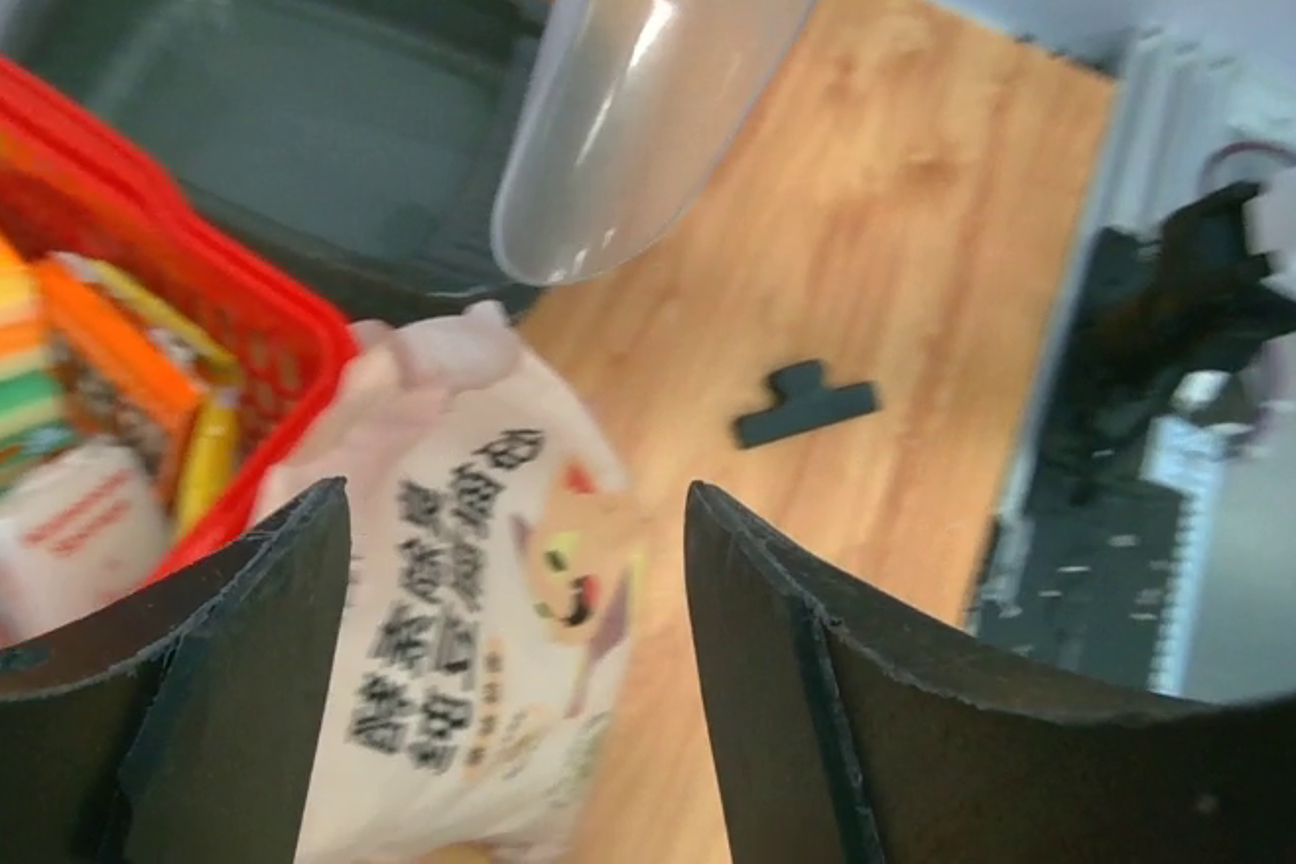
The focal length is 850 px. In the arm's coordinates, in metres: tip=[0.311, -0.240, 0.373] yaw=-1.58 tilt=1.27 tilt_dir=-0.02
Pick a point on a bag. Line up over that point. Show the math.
Bag: at (481, 652)
Where the gripper would land: (498, 634)
Offset right in the image ~ -0.006 m
Offset up in the image ~ -0.008 m
Image right, in the arm's axes = (cos(yaw), sin(yaw)) = (cos(-1.58), sin(-1.58)) = (-0.009, -1.000)
Image up, in the arm's axes = (-sin(yaw), cos(yaw)) = (1.000, -0.009)
Move = offset right * image right + offset up * image up = -0.006 * (-0.009, -1.000) + (-0.008) * (1.000, -0.009) = (-0.008, 0.006) m
Target = tip + move = (0.311, -0.240) + (-0.008, 0.006) = (0.303, -0.234) m
Distance to move = sqrt((-0.008)**2 + 0.006**2) = 0.010 m
Already lined up (within 0.02 m)? 0.010 < 0.02, so yes
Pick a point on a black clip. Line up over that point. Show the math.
Black clip: at (818, 406)
Where the gripper would land: (498, 634)
Offset right in the image ~ 0.206 m
Offset up in the image ~ 0.162 m
Image right, in the arm's axes = (cos(yaw), sin(yaw)) = (cos(-1.58), sin(-1.58)) = (-0.009, -1.000)
Image up, in the arm's axes = (-sin(yaw), cos(yaw)) = (1.000, -0.009)
Move = offset right * image right + offset up * image up = 0.206 * (-0.009, -1.000) + 0.162 * (1.000, -0.009) = (0.160, -0.207) m
Target = tip + move = (0.311, -0.240) + (0.160, -0.207) = (0.471, -0.447) m
Distance to move = sqrt(0.160**2 + (-0.207)**2) = 0.262 m
Already lined up (within 0.02 m)? 0.262 >= 0.02, so no
